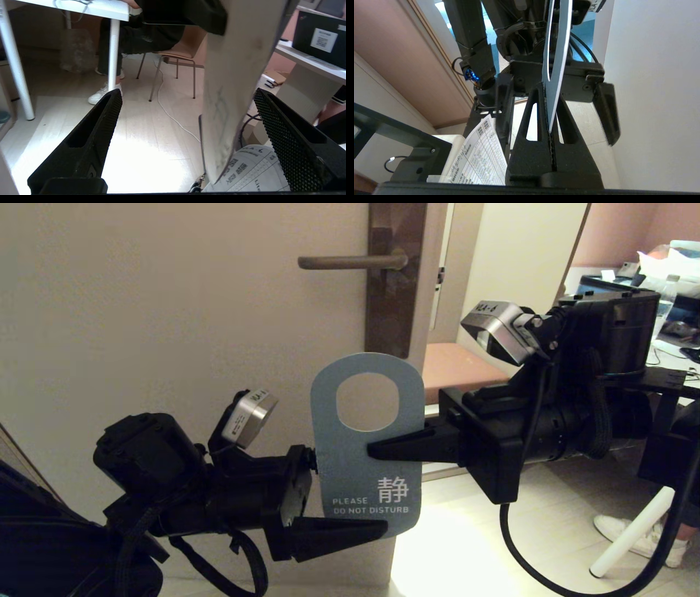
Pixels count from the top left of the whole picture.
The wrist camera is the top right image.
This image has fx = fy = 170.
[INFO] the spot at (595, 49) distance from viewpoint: 48.9 in
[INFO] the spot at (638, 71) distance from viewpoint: 22.7 in
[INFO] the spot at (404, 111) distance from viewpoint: 39.8 in
